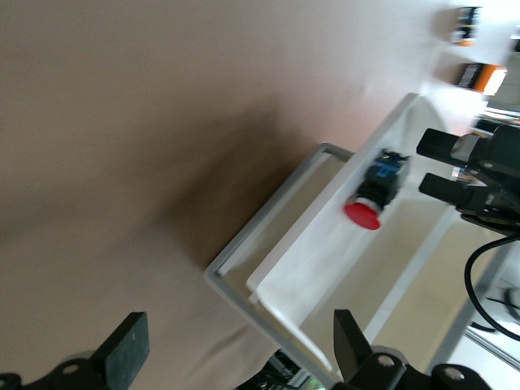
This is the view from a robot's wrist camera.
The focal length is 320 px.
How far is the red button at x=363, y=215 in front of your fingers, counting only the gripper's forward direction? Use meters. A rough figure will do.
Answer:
0.18 meters ahead.
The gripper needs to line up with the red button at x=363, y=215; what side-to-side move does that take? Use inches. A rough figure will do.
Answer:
Probably 5 inches right.
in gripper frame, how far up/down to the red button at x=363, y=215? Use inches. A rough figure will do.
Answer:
Move 1 inch up.
